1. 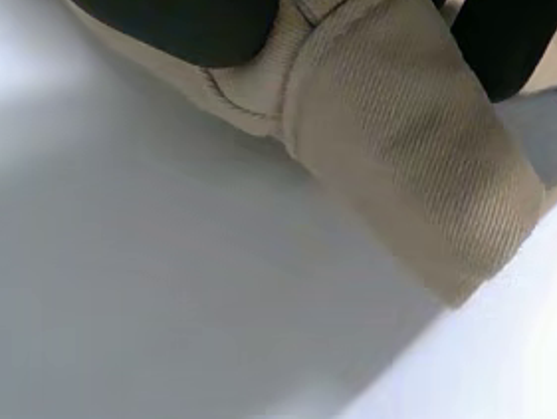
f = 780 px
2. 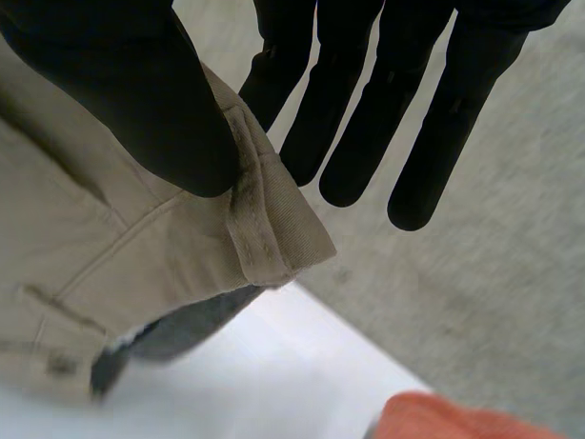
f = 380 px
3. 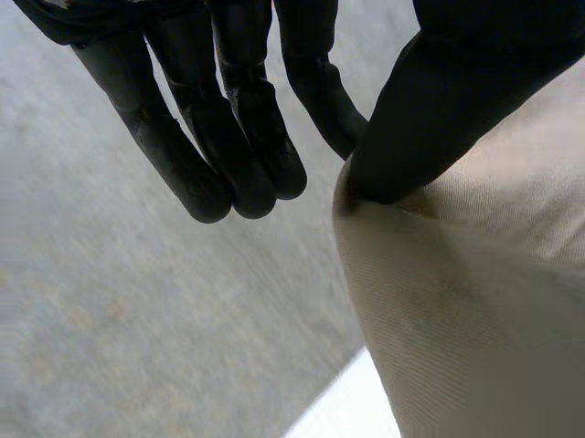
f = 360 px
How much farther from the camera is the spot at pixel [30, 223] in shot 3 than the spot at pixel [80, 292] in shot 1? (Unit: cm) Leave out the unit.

46.3

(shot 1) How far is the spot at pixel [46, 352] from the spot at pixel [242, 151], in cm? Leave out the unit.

6.6

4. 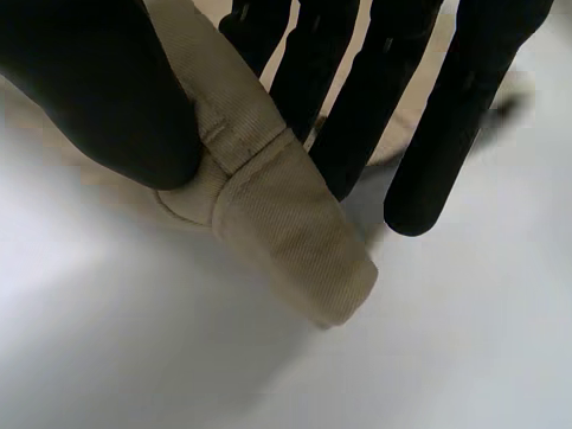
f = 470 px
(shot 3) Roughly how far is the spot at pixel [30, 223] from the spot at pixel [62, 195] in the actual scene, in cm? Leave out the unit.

6.9

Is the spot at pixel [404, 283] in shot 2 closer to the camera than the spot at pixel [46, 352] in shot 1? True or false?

false

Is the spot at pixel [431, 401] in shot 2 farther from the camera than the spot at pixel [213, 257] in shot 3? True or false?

false

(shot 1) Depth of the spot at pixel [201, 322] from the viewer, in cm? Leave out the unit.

16.3

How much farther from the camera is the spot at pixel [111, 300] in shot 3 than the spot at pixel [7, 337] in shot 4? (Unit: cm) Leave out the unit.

47.9

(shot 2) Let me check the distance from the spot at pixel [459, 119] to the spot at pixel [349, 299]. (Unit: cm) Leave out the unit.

61.4

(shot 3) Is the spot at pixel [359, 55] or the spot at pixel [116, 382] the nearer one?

spot at pixel [116, 382]

